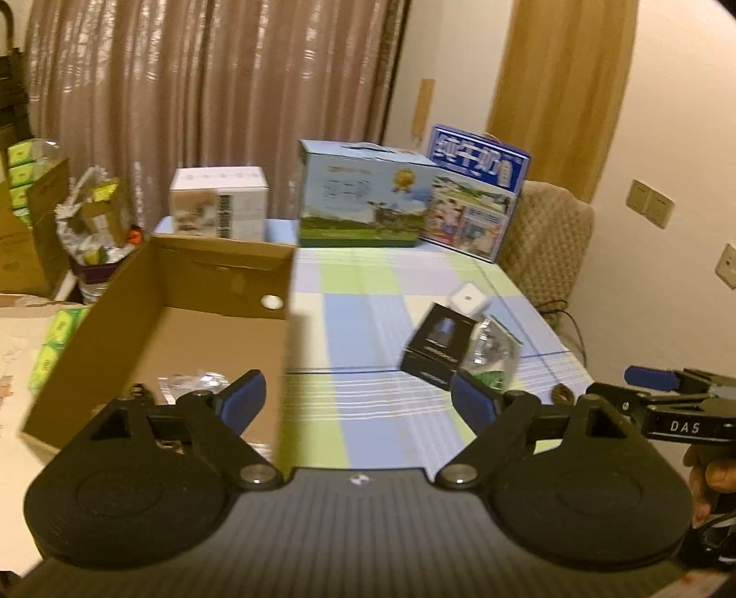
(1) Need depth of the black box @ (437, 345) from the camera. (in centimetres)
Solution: Approx. 46 centimetres
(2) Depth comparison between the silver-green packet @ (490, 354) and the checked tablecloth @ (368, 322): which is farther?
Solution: The checked tablecloth
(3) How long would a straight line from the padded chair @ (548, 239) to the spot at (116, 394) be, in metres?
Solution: Approx. 1.08 metres
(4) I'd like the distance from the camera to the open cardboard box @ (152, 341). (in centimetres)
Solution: Approx. 42 centimetres
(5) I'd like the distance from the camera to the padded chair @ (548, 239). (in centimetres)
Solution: Approx. 92 centimetres
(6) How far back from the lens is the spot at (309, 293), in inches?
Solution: Approx. 23 inches
